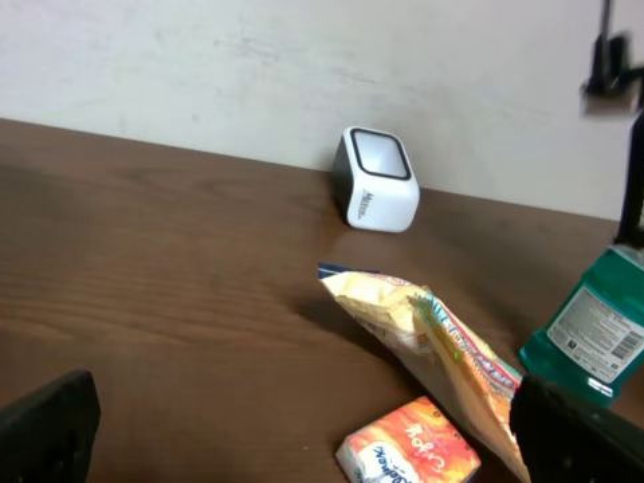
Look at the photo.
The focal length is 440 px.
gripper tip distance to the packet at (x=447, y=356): 20.9 cm.
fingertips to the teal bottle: 32.3 cm.
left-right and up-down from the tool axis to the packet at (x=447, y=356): Right by 9.3 cm, then down by 11.6 cm.
